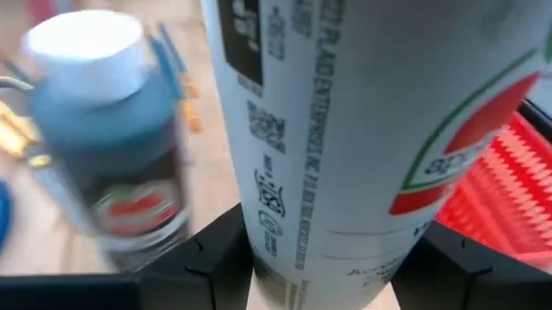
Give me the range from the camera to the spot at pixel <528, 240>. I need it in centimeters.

26.1 cm.

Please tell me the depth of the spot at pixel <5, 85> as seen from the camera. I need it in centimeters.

29.3 cm.

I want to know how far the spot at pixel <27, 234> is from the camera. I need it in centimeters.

21.0 cm.

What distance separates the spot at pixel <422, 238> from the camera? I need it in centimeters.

7.5 cm.

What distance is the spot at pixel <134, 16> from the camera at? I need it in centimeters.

44.7 cm.

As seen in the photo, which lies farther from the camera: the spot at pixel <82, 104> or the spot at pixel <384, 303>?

The spot at pixel <384, 303>.

